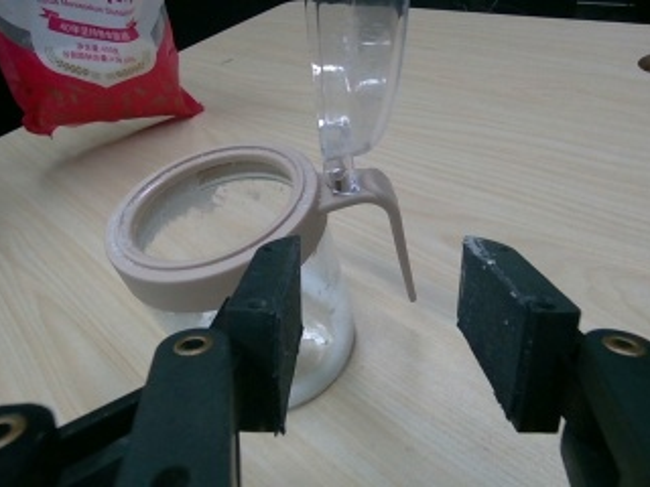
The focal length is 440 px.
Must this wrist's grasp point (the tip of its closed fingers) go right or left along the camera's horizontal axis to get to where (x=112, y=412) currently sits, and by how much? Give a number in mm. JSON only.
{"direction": "left", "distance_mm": 46}

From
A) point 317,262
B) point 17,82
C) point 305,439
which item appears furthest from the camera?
point 17,82

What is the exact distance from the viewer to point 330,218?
0.289m

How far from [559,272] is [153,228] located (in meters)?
0.194

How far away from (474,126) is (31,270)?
33.5cm

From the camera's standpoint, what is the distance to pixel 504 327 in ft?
0.253

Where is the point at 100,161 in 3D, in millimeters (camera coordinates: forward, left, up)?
(412, 205, 75)

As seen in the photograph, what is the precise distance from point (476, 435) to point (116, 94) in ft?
1.276

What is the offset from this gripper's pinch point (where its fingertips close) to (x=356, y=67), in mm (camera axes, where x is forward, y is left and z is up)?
(-7, 6, 48)

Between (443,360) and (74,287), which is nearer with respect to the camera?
(443,360)

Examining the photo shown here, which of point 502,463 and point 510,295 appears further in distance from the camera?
point 502,463

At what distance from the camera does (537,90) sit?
1.177 feet

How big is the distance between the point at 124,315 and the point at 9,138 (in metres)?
0.361

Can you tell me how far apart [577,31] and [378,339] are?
0.408 m

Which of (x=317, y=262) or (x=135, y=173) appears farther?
(x=135, y=173)

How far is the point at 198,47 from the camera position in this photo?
0.610 metres

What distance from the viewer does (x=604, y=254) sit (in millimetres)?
224

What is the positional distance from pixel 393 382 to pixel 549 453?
0.066 metres

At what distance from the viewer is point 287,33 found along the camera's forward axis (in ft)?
1.922

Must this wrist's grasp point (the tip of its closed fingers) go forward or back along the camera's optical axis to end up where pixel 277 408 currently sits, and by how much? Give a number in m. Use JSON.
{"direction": "back", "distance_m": 0.036}

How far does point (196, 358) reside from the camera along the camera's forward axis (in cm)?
6.7

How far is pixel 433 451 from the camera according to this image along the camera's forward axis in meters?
0.172

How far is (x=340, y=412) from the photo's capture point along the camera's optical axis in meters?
0.191

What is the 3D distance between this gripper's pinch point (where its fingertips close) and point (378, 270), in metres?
0.136

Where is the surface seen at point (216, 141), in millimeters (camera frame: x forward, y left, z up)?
(399, 96, 92)

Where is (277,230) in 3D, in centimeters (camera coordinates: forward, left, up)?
(14.4, 1.5, 0.4)

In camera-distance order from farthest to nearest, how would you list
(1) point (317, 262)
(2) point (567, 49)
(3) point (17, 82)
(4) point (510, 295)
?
1. (2) point (567, 49)
2. (3) point (17, 82)
3. (1) point (317, 262)
4. (4) point (510, 295)
